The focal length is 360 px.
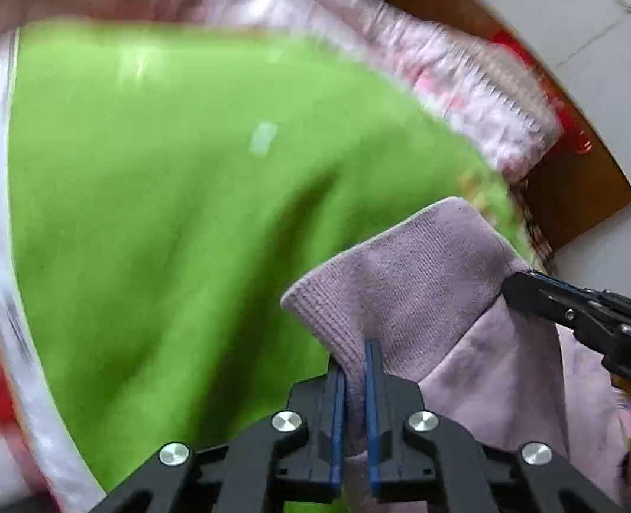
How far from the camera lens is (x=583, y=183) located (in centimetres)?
124.8

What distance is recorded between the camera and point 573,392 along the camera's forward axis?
224 millimetres

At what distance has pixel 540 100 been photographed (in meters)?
1.042

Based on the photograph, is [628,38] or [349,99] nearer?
[349,99]

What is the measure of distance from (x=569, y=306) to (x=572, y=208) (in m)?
1.526

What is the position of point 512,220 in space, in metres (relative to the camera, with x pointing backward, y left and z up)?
(-0.350, -0.209, 0.039)

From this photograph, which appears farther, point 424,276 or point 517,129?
point 517,129

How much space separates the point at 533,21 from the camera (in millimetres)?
1220

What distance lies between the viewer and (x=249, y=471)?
0.063 m

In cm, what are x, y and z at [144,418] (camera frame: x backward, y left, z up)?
(-11.8, 6.7, -6.0)

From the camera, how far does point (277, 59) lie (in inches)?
10.27

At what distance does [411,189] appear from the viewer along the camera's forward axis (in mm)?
235

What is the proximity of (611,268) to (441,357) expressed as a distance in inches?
66.12

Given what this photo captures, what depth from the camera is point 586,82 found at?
3.777ft

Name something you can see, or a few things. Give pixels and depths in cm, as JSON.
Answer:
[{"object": "wooden headboard", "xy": [555, 180], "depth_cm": 133.2}, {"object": "green blanket", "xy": [171, 204], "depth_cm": 16.2}]

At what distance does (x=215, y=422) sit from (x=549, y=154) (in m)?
1.569

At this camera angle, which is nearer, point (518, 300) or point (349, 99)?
point (518, 300)

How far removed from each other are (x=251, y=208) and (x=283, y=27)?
39.7 centimetres
